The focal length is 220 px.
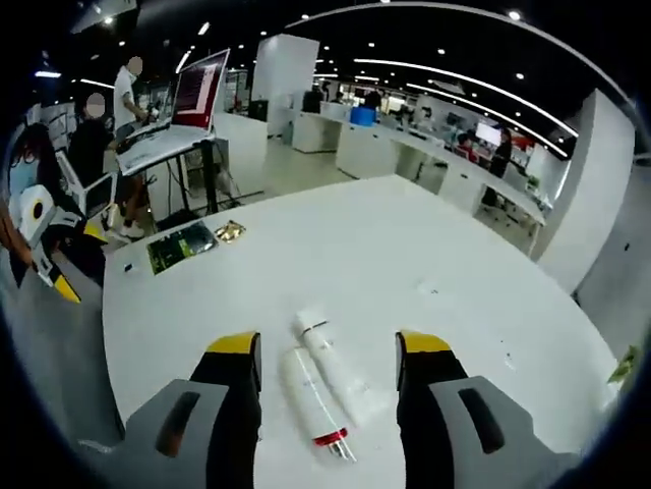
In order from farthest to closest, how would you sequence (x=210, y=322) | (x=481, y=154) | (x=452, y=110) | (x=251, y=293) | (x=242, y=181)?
1. (x=452, y=110)
2. (x=481, y=154)
3. (x=242, y=181)
4. (x=251, y=293)
5. (x=210, y=322)

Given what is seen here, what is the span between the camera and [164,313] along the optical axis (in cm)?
26.2

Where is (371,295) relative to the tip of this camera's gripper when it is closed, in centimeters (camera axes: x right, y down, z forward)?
(6.9, 4.4, 24.8)

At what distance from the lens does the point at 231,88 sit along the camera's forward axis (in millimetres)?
3607

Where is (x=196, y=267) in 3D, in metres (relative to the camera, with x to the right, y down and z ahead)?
(-0.249, 0.051, 0.355)

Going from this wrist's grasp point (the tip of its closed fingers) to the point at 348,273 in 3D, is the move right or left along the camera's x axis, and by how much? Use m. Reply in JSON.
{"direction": "right", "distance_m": 0.029}

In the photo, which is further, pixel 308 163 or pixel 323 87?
pixel 323 87

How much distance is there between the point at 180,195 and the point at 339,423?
190.5 centimetres

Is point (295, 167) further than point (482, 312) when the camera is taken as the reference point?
Yes

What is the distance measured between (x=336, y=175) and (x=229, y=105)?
334.0 cm

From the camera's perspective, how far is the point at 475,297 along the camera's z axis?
40.1 cm

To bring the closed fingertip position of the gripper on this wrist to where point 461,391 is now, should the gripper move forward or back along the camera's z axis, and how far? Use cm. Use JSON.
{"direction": "back", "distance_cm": 7.7}

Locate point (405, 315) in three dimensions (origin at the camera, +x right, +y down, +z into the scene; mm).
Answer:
(137, 132, 347)

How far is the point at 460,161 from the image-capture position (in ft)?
7.222

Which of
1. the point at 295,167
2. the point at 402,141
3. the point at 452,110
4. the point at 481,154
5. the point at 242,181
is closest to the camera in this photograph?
the point at 242,181

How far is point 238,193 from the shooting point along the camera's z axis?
1980 millimetres

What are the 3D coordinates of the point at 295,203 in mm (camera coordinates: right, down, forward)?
(-90, -105, 599)

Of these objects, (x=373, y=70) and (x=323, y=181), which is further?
(x=373, y=70)

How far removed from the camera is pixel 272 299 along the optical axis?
1.106 feet

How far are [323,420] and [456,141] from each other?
5400 millimetres

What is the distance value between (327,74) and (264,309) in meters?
6.039

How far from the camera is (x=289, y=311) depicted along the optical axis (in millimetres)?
324

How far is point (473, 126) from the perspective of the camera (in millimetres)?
3768

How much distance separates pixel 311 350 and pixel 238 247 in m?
0.266

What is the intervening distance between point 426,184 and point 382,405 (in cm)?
365.0

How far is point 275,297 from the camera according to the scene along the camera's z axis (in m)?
0.339

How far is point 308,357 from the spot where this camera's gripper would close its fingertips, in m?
0.176
